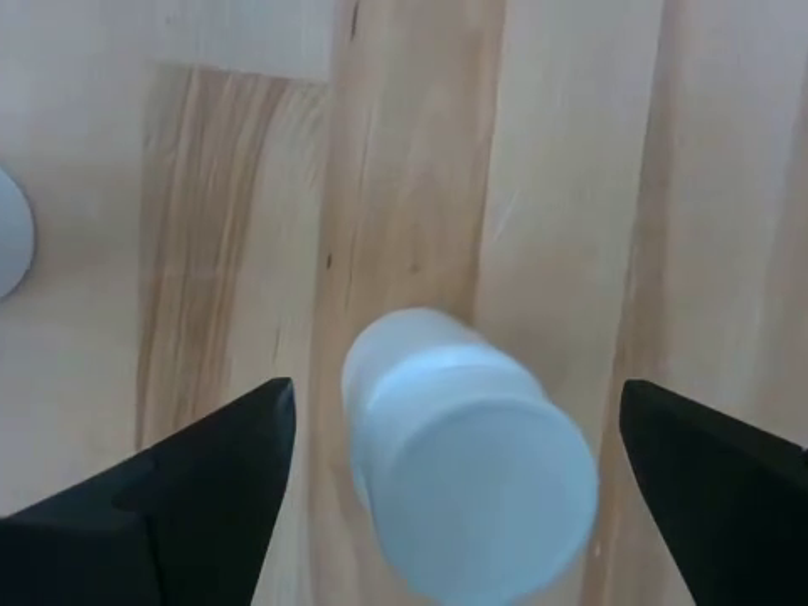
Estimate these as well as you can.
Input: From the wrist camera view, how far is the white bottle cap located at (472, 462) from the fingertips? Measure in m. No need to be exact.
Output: 0.03
